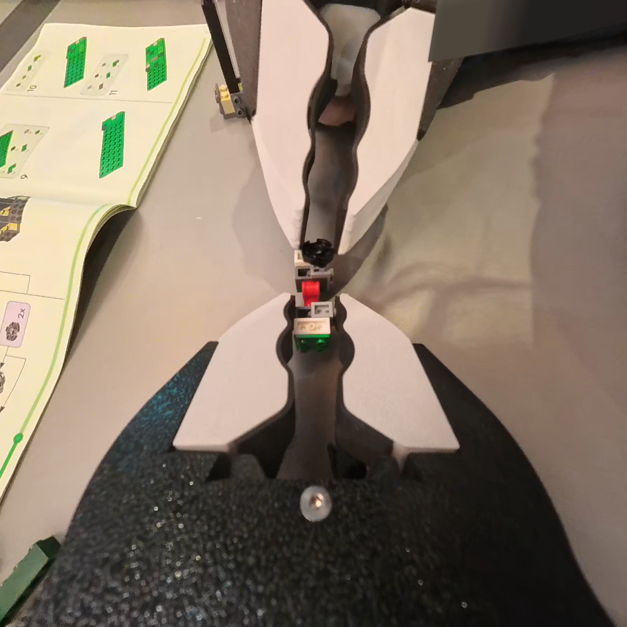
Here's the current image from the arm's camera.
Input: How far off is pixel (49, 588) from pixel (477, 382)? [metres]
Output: Roughly 0.156 metres.
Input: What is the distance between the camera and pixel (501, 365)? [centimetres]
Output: 13.8 centimetres, roughly.
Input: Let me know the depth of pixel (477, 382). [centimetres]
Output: 13.6 centimetres from the camera.
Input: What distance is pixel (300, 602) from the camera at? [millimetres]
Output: Close to 39 millimetres.
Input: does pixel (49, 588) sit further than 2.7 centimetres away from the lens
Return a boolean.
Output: true
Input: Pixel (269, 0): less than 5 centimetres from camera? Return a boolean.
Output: false
